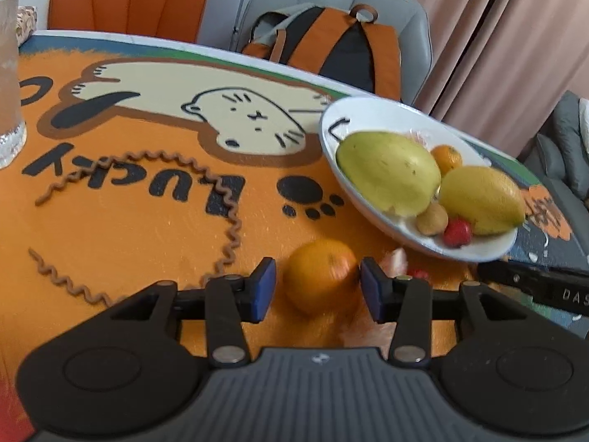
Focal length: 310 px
Query: If the gripper drifted off the yellow fruit at (482,196) and ended up over the orange at (321,274), which way did it drift, left or right?
Result: left
Query: After a 180-degree roll of the camera about its lens axis, is the orange at (321,274) pictured to the left or right of the yellow fruit at (482,196)?
Result: right
Query: Turning the photo upside down by flipping it top to bottom, on which side would the white plate at (404,121) appear, left or right?
Result: right
